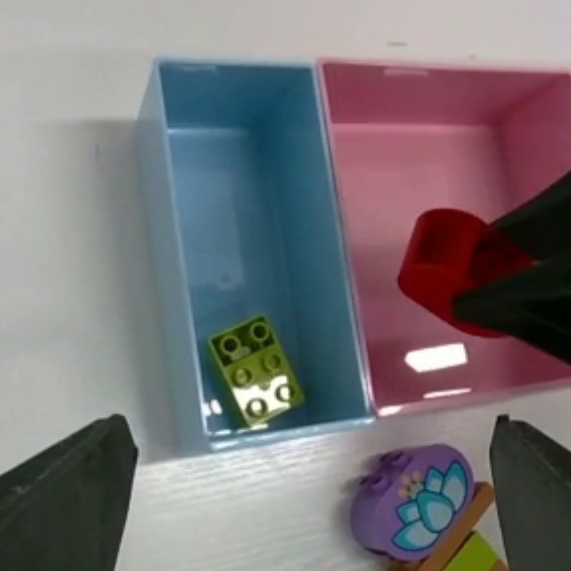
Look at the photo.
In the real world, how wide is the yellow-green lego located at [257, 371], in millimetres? about 32 mm
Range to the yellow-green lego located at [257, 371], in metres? about 0.370 m
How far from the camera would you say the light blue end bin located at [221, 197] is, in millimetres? about 397 mm
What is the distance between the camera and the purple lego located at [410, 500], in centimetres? about 38.0 cm
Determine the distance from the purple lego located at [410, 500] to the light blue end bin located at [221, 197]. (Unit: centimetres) about 17.8 cm
